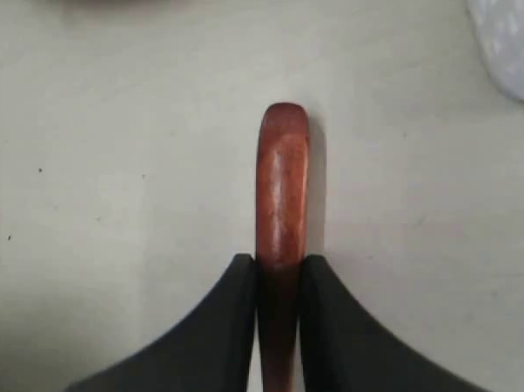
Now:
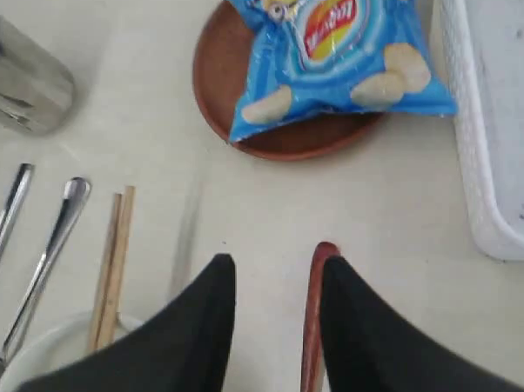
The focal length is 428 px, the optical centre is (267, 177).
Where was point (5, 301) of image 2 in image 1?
out of view
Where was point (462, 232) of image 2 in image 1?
[482, 74]
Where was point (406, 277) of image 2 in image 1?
[381, 181]
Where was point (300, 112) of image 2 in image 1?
out of view
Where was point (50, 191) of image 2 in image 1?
out of view
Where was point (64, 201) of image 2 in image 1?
out of view
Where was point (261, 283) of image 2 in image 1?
[129, 235]
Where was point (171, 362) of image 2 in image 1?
on the gripper
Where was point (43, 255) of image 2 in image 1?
out of view
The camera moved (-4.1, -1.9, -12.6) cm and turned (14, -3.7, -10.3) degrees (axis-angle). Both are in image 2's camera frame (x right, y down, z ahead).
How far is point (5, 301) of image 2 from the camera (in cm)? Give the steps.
Match in image 1: out of view, so can't triangulate
Estimated depth ≈ 31.5 cm
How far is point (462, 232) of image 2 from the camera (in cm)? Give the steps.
Match in image 1: (482, 74)
Lens distortion: small
Without the rotation = (482, 74) rotated by (-14, 3.7, 10.3) degrees = (520, 221)
Disparity in x = 520 - 462 = 58 px
Pixels from centre = 520 - 267 = 253 px
Depth = (focal length * move right - pixels from centre * move ahead) / disparity = (428 * (-4.1) - 253 * (-12.6)) / 58 = (-1754.8 - (-3187.8)) / 58 = 1433 / 58 = 24.7 cm
